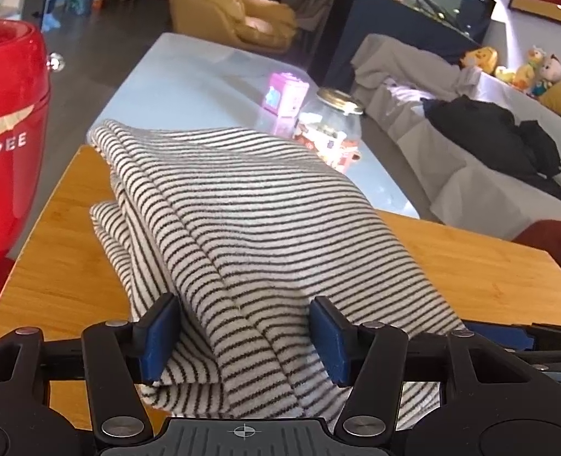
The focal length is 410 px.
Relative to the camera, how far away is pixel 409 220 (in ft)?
1.330

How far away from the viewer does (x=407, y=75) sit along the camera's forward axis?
83.39 inches

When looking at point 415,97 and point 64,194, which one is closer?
point 64,194

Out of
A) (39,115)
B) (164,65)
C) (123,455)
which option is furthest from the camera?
(164,65)

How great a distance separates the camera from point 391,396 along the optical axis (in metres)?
0.072

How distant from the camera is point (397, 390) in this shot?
0.075 meters

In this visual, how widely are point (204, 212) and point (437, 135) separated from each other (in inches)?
58.21

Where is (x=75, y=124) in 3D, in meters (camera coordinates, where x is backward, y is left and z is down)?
(-1.492, 0.834, -0.421)

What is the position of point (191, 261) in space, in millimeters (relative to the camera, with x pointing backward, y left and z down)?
(-140, 31, 12)

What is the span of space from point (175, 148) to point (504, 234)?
1108mm

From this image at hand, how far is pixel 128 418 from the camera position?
6.2cm

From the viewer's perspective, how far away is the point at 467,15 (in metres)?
2.332

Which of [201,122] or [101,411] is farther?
[201,122]

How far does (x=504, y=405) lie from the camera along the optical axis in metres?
0.063

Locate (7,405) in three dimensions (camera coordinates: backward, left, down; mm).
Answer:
(-56, 47, 33)

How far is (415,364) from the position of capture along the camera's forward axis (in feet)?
0.318

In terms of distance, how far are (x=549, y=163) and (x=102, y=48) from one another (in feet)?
8.831

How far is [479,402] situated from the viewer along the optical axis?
6.6 centimetres

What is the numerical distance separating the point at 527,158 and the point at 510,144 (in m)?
0.082

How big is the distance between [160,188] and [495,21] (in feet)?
9.666

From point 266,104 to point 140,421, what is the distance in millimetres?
934

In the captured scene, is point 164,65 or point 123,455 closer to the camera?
point 123,455

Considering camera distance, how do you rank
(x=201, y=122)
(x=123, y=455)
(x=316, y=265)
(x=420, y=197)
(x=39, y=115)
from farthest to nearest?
(x=420, y=197)
(x=201, y=122)
(x=39, y=115)
(x=316, y=265)
(x=123, y=455)
